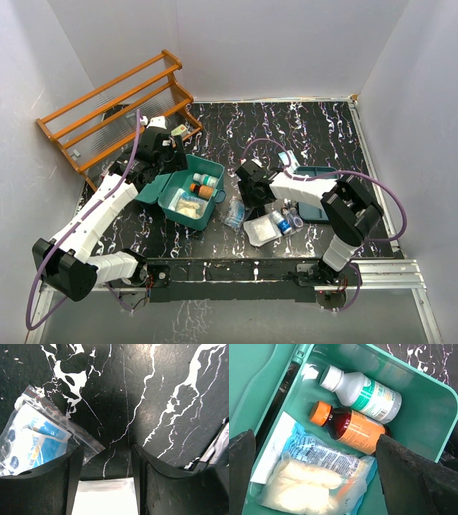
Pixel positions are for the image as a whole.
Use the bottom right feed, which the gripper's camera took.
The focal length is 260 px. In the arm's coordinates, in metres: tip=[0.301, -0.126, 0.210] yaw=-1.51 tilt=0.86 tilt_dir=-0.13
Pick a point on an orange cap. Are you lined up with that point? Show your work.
Orange cap: at (321, 413)
Spot straight below the gripper: (286, 418)
Offset right in the picture ≈ 0.039 m
Offset up in the picture ≈ 0.007 m
Picture right, in the arm's axes = (cos(yaw), sin(yaw)) = (cos(-1.51), sin(-1.51)) = (0.061, -0.998)
Picture up, in the arm's axes = (-sin(yaw), cos(yaw)) = (0.998, 0.061)
Move = offset right · picture right + offset up · picture up = 0.039 · (0.061, -0.998) + 0.007 · (0.998, 0.061) = (0.009, -0.038) m
New position = tip + move = (0.301, -0.126) + (0.009, -0.038) = (0.310, -0.164) m
Length of the move = √(0.009² + (-0.038)²) = 0.039 m
Lined up (within 0.02 m)? 0.039 ≥ 0.02, so no
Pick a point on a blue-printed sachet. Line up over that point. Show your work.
Blue-printed sachet: at (322, 454)
Spot straight below the gripper: (286, 418)
Offset right in the picture ≈ 0.043 m
Offset up in the picture ≈ -0.045 m
Picture right, in the arm's axes = (cos(yaw), sin(yaw)) = (cos(-1.51), sin(-1.51)) = (0.061, -0.998)
Picture up, in the arm's axes = (-sin(yaw), cos(yaw)) = (0.998, 0.061)
Move = offset right · picture right + offset up · picture up = 0.043 · (0.061, -0.998) + (-0.045) · (0.998, 0.061) = (-0.042, -0.046) m
New position = tip + move = (0.301, -0.126) + (-0.042, -0.046) = (0.259, -0.172) m
Length of the move = √((-0.042)² + (-0.046)²) = 0.062 m
Lined up before the move (within 0.02 m)? 0.062 ≥ 0.02, so no
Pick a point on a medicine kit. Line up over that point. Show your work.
Medicine kit: at (421, 418)
Spot straight below the gripper: (286, 418)
Offset right in the picture ≈ 0.143 m
Offset up in the picture ≈ 0.002 m
Picture right, in the arm's axes = (cos(yaw), sin(yaw)) = (cos(-1.51), sin(-1.51)) = (0.061, -0.998)
Picture up, in the arm's axes = (-sin(yaw), cos(yaw)) = (0.998, 0.061)
Move = offset right · picture right + offset up · picture up = 0.143 · (0.061, -0.998) + 0.002 · (0.998, 0.061) = (0.011, -0.143) m
New position = tip + move = (0.301, -0.126) + (0.011, -0.143) = (0.312, -0.269) m
Length of the move = √(0.011² + (-0.143)²) = 0.143 m
Lined up before the move (within 0.02 m)? 0.143 ≥ 0.02, so no
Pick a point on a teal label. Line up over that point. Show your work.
Teal label: at (365, 393)
Spot straight below the gripper: (286, 418)
Offset right in the picture ≈ 0.090 m
Offset up in the picture ≈ 0.031 m
Picture right, in the arm's axes = (cos(yaw), sin(yaw)) = (cos(-1.51), sin(-1.51)) = (0.061, -0.998)
Picture up, in the arm's axes = (-sin(yaw), cos(yaw)) = (0.998, 0.061)
Move = offset right · picture right + offset up · picture up = 0.090 · (0.061, -0.998) + 0.031 · (0.998, 0.061) = (0.036, -0.088) m
New position = tip + move = (0.301, -0.126) + (0.036, -0.088) = (0.337, -0.214) m
Length of the move = √(0.036² + (-0.088)²) = 0.095 m
Lined up before the move (within 0.02 m)? 0.095 ≥ 0.02, so no
